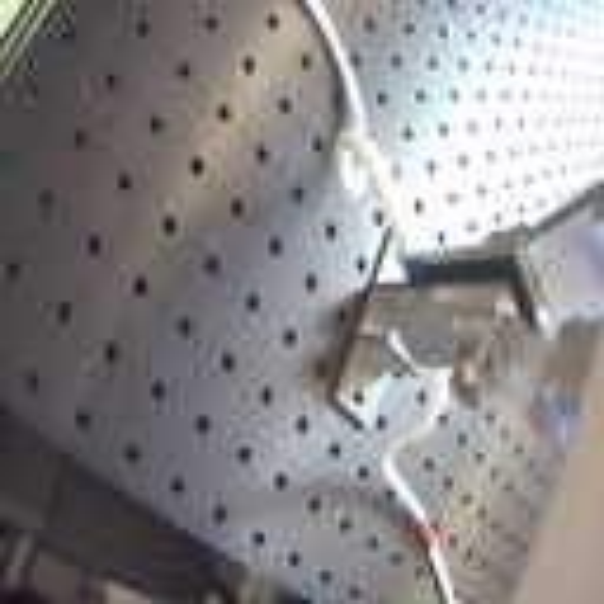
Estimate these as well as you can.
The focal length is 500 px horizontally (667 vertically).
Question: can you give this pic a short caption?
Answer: white cord and metal bracket by a pegboard

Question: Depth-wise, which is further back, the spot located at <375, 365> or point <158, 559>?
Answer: point <158, 559>

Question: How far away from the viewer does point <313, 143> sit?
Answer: 258 mm

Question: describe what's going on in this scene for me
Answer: a grey metal panel full of evenly spaced holes fills most of the view, with bright glare toward the upper right. a metal bracket-like part sits in front of it on the right, with a white cord running above and below it. the lower left corner is dark and a bit cluttered.

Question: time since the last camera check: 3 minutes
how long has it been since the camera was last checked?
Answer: it's been 3 minutes since the last camera check.

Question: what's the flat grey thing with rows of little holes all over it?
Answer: a perforated metal panel

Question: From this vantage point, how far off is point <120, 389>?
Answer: 199 mm

